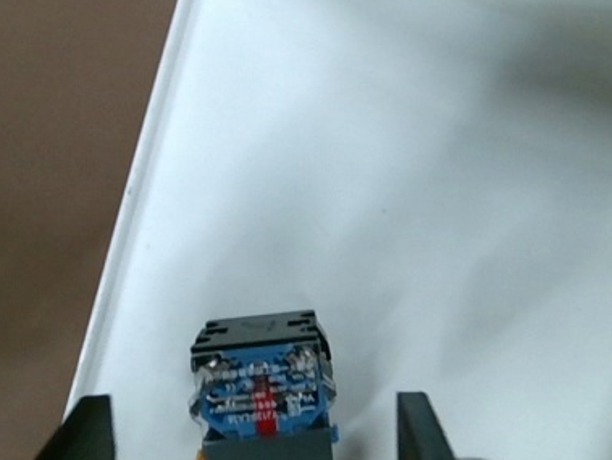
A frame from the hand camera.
> Find the depth of the spot at pixel (485, 260). No need to be exact. Say it as you would aloud.
twenty centimetres
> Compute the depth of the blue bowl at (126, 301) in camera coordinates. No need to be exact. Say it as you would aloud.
not found
> The tray floor at (454, 155) — depth? No need to be exact. Say it as you would aloud.
nineteen centimetres
